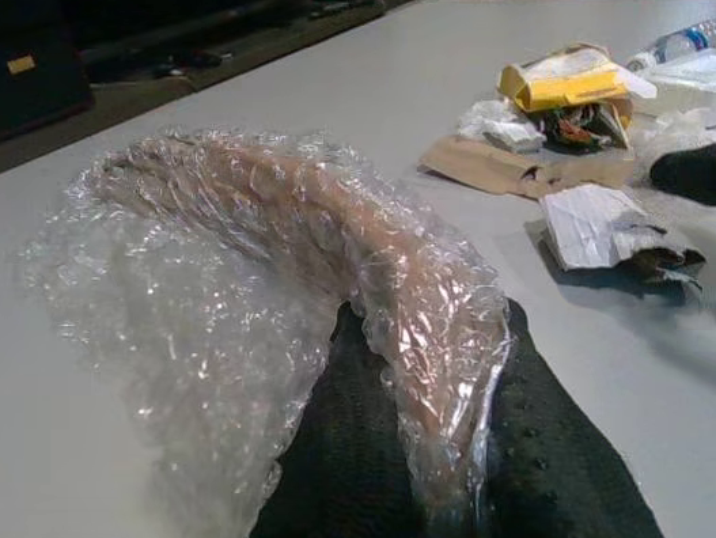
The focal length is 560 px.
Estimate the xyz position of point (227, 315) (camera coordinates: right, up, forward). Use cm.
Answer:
(-2.9, -1.0, 12.3)

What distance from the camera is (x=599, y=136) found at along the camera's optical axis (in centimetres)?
46.7

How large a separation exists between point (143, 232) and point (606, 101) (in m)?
0.448

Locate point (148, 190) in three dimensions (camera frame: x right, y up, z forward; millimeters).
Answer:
(-43, 16, 115)

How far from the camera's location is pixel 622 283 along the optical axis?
0.311 meters

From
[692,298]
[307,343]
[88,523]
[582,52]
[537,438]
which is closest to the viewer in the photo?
[537,438]

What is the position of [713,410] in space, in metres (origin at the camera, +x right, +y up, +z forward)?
(0.151, -0.060, 0.228)

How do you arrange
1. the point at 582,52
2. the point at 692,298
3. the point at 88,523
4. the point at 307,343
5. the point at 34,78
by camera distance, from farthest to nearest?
1. the point at 34,78
2. the point at 582,52
3. the point at 692,298
4. the point at 88,523
5. the point at 307,343

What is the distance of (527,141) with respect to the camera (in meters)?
0.473

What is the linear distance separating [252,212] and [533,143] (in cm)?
41.5

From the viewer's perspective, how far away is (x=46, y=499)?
23.3cm

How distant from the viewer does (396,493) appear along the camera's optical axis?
0.055 metres

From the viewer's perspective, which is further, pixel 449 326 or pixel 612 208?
pixel 612 208

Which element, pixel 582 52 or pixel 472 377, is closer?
pixel 472 377

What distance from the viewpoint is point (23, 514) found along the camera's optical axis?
228mm

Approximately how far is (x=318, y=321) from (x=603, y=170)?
1.212 ft

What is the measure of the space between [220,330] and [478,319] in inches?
2.80

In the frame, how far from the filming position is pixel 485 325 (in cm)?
7.1

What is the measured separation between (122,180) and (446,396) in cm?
8.4

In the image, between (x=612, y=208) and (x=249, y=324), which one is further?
(x=612, y=208)

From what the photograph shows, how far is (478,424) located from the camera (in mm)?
61

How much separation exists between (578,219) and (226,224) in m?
0.264

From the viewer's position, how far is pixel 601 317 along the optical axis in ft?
0.948
